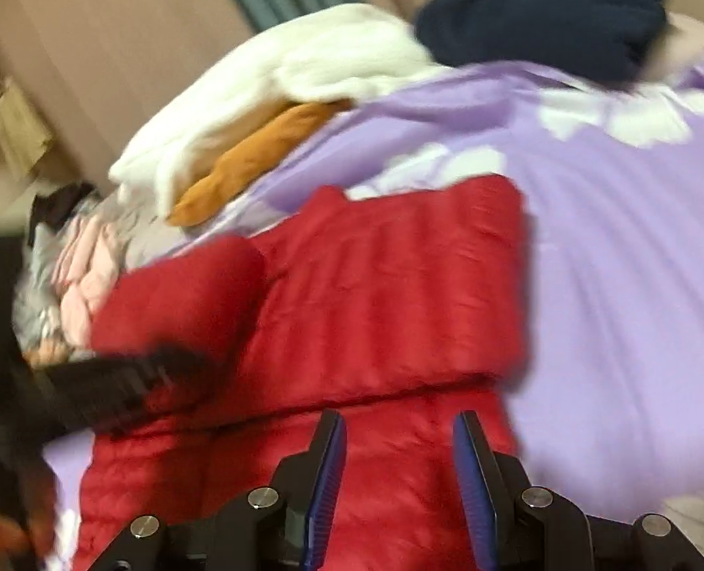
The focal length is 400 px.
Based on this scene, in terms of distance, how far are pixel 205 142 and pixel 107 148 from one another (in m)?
1.124

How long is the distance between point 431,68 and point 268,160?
24.6 cm

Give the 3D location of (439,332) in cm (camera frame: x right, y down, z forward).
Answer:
(3.9, 2.1, 18.1)

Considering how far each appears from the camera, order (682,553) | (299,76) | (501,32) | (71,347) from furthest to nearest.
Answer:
1. (71,347)
2. (299,76)
3. (501,32)
4. (682,553)

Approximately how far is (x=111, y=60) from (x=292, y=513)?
154.5cm

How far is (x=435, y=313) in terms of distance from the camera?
0.622 feet

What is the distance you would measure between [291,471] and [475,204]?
0.196 m

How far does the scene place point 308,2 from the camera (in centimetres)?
96.1

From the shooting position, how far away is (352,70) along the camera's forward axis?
0.486 meters

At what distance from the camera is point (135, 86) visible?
1.138m

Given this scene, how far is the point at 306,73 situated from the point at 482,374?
48.5 cm

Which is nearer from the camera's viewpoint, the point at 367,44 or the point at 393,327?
the point at 393,327

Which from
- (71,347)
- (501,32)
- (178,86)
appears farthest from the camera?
(178,86)

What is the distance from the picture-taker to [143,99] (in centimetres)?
117.0

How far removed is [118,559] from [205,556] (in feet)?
0.059

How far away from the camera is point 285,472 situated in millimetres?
87

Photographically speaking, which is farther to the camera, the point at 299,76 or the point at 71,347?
the point at 71,347

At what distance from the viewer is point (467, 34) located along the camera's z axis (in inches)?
16.62

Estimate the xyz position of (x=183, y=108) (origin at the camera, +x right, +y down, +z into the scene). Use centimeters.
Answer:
(-27.7, -28.6, 57.1)

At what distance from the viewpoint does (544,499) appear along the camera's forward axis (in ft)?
0.221

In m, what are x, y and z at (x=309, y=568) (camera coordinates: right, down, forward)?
(-0.010, 0.052, 0.062)

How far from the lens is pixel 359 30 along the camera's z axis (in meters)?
0.529

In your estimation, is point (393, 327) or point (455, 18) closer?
point (393, 327)
